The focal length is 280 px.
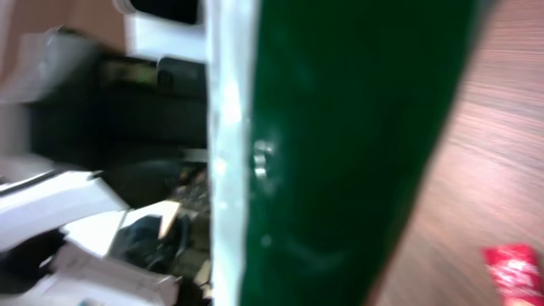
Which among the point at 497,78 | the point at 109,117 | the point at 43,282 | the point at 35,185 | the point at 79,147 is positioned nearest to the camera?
the point at 79,147

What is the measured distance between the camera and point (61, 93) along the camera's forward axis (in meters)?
0.12

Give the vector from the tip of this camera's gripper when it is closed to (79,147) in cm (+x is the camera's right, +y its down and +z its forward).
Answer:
(-9.3, -3.7, 3.9)

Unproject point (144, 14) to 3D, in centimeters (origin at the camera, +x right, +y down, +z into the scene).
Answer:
(-6.7, -7.4, 14.7)

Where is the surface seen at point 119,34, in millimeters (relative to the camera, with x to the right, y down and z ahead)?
(-438, -345, 798)

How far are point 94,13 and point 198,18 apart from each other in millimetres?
830

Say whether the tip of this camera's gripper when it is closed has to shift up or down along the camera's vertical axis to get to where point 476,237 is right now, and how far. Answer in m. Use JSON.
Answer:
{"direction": "down", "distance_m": 0.045}

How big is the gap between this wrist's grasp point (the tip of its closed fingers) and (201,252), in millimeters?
2686

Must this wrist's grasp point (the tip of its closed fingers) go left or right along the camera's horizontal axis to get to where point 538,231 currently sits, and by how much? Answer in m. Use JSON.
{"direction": "right", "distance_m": 0.217}

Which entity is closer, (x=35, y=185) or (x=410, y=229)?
(x=35, y=185)

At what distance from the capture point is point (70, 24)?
2.530ft

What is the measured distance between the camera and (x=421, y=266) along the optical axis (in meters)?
0.29

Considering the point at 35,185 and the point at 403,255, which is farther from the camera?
the point at 403,255

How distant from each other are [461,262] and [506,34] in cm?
25.3

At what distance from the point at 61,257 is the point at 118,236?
2437mm

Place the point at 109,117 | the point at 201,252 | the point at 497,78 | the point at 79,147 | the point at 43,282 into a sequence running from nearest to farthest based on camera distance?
1. the point at 79,147
2. the point at 109,117
3. the point at 497,78
4. the point at 43,282
5. the point at 201,252

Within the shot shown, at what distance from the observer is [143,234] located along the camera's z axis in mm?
2476

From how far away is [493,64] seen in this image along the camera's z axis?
304mm

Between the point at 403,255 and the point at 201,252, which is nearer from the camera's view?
the point at 403,255

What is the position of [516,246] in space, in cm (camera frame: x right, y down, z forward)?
(19.9, 7.6, 22.0)

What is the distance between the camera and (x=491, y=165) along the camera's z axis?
0.877ft

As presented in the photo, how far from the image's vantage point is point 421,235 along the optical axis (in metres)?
0.30

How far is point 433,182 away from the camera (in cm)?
31.3

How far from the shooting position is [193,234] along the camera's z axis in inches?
103.07

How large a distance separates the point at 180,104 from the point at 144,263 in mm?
2595

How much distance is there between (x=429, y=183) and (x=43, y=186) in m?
0.41

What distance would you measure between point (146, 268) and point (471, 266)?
8.427 feet
